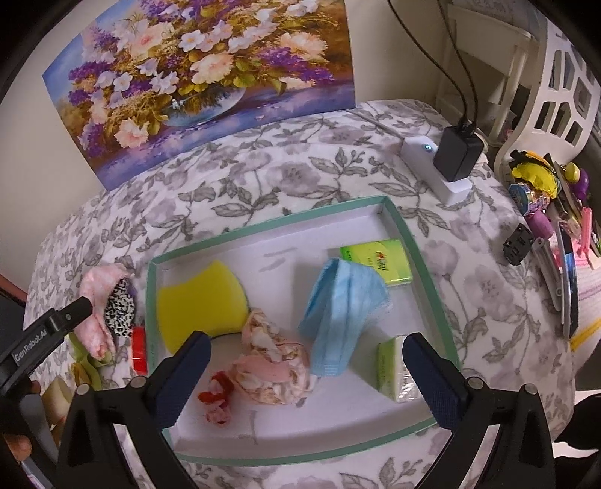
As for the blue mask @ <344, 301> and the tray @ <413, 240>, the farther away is the tray.
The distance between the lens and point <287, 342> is 183mm.
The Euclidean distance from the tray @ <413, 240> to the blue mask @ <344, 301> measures 97mm.
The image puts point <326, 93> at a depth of 337mm.
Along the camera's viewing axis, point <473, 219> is 244mm out.
